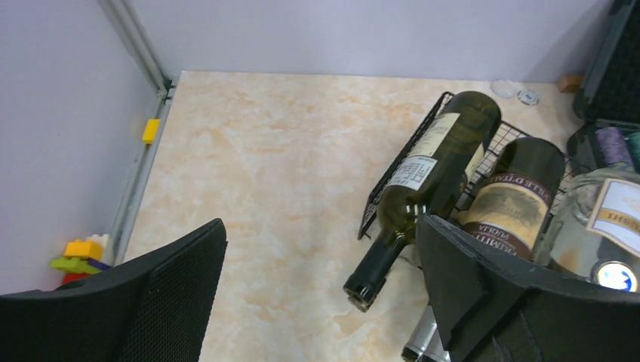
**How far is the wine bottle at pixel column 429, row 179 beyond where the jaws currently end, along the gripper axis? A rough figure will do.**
The forward offset of the wine bottle at pixel column 429, row 179 from the gripper's fingertips along the gripper's axis is 0.14 metres.

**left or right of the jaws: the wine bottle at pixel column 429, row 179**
Compared with the jaws, the wine bottle at pixel column 429, row 179 is off to the right.

